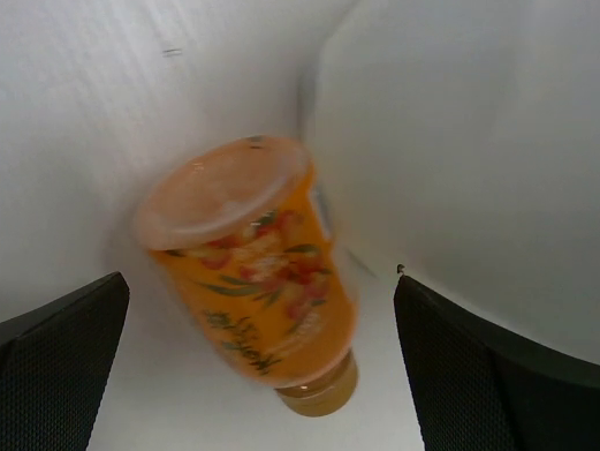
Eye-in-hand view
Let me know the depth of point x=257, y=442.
About 0.220m.

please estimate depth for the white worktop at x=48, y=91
0.158m, roughly.

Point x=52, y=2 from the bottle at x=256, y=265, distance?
That's roughly 0.119m.

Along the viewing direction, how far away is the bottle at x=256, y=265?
About 0.130m.

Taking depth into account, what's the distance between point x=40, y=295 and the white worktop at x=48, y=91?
I'd say 0.076m.

